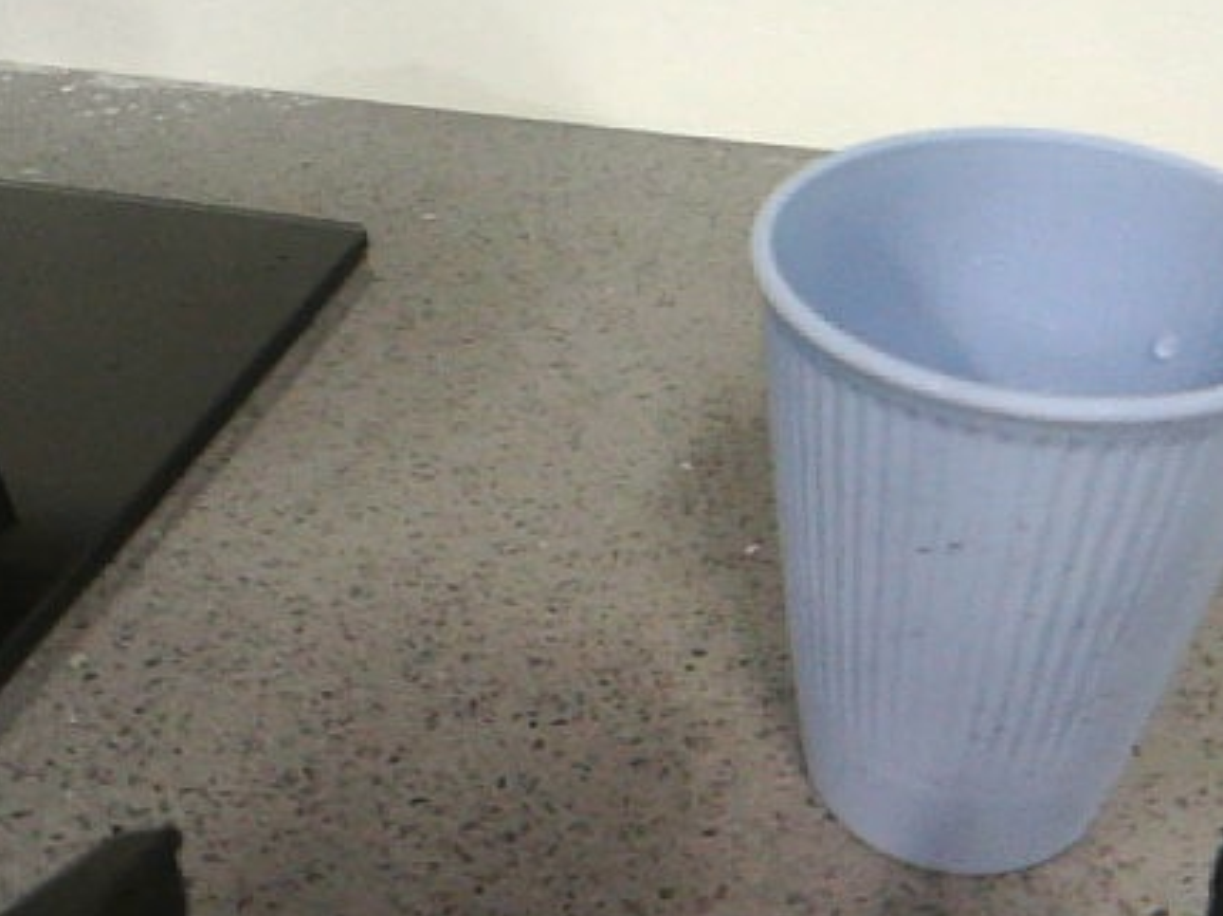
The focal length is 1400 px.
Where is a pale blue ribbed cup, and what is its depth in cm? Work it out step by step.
Location: (1053, 345)
Endpoints: (805, 752), (1122, 144)
Apparent span = sqrt((1122 - 805)^2 + (752 - 144)^2) = 686 px
Physical span: about 11.4 cm
Distance from the camera = focal length * physical span / apparent span = 1400 * 11.4 / 686 = 23.3 cm
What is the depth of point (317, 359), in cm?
37.1
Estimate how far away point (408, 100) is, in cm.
49.5
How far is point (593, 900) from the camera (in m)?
0.240
